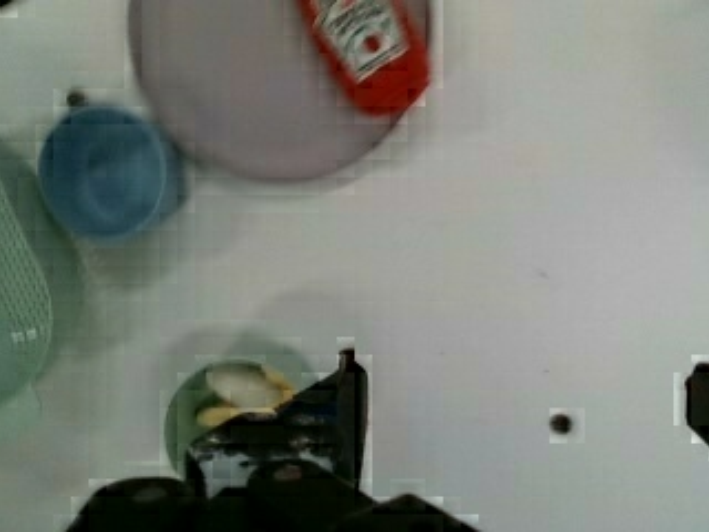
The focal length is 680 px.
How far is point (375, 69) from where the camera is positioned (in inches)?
20.47

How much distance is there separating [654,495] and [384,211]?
0.332 metres

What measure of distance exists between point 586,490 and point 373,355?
0.213 meters

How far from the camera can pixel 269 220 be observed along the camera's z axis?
56.5 centimetres

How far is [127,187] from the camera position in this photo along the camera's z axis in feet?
1.770

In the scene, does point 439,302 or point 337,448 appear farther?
point 439,302

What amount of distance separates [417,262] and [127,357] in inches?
9.72

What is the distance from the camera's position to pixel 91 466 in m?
0.564

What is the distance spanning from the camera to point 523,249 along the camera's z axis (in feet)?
1.871

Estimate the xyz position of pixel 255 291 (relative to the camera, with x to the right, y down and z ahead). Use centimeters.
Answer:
(-8.1, 2.1, 56.9)

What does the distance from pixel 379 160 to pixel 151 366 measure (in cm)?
25.0

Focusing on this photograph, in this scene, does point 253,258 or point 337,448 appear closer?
point 337,448

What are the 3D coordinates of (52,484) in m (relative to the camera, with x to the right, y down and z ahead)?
(-0.241, 0.174, 0.563)

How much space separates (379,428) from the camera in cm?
56.5

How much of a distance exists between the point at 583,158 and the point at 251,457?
1.686 feet

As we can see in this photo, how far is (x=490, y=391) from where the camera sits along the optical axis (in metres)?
0.570

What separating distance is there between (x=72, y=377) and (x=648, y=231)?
487 millimetres

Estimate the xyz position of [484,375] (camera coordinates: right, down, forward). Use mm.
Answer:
(109, 92, 570)

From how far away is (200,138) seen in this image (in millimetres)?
543

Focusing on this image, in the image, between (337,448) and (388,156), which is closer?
(337,448)

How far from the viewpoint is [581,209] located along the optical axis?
56.9 cm
